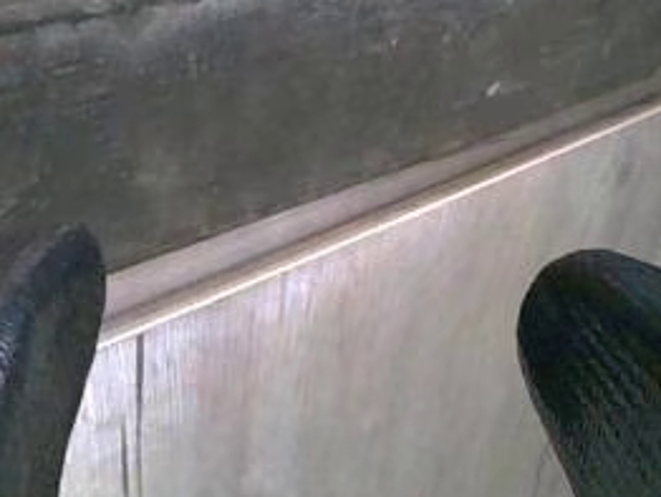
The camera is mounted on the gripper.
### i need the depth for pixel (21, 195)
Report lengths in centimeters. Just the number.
23.0

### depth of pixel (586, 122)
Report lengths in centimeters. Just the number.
38.9

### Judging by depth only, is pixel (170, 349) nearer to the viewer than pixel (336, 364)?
Yes

